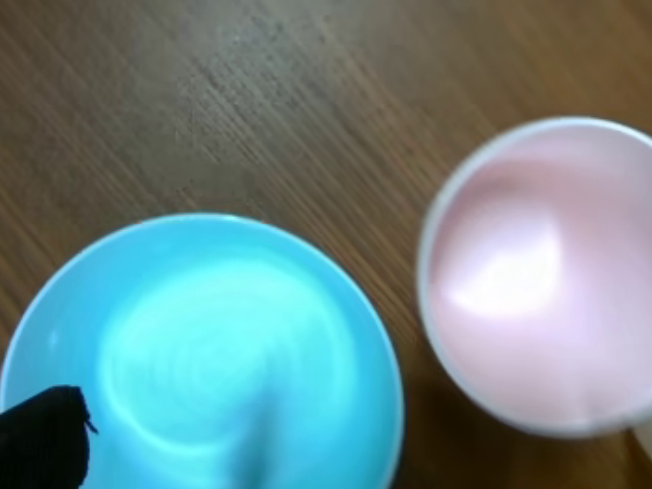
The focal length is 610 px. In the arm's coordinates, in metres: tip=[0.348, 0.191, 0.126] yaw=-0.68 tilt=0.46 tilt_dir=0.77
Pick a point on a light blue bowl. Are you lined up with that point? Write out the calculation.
Light blue bowl: at (208, 325)
Spot straight below the gripper: (360, 297)
Error right in the picture ≈ -0.057 m
Error up in the picture ≈ -0.012 m
Picture right, in the arm's axes = (cos(yaw), sin(yaw)) = (cos(-0.68), sin(-0.68)) = (0.778, -0.629)
Picture up, in the arm's axes = (-sin(yaw), cos(yaw)) = (0.629, 0.778)
Move = error right × picture right + error up × picture up = -0.057 × (0.778, -0.629) + (-0.012) × (0.629, 0.778) = (-0.052, 0.027) m
New position = tip + move = (0.348, 0.191) + (-0.052, 0.027) = (0.296, 0.218) m
Distance to move = √((-0.052)² + 0.027²) = 0.059 m
Lined up (within 0.02 m)? 0.059 ≥ 0.02, so no
